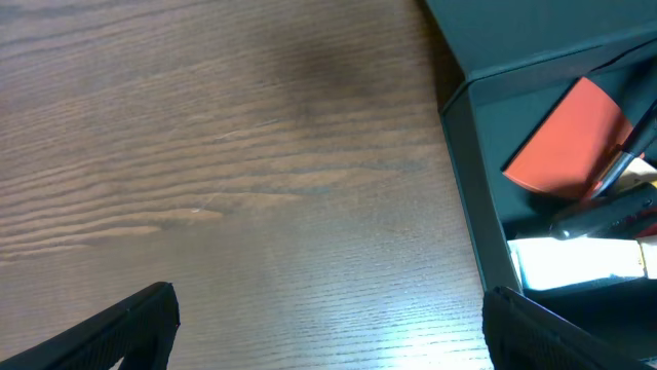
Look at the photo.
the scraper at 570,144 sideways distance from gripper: Right 18.3 cm
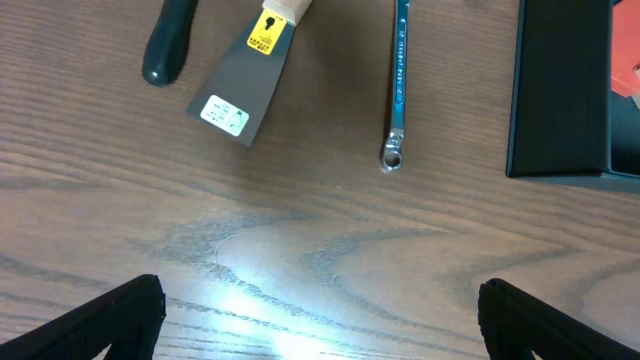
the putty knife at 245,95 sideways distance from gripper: Left 5.4 cm
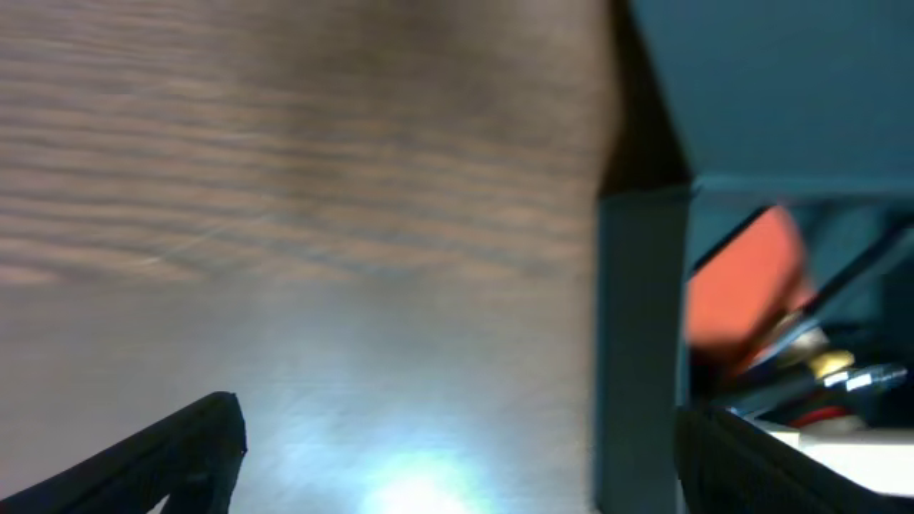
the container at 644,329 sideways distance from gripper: Right 8.5 cm
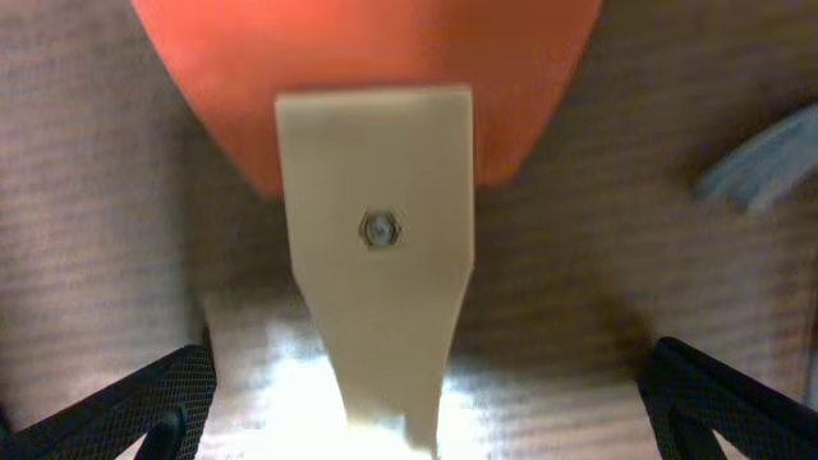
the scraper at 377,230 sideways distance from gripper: Left 0.5 cm
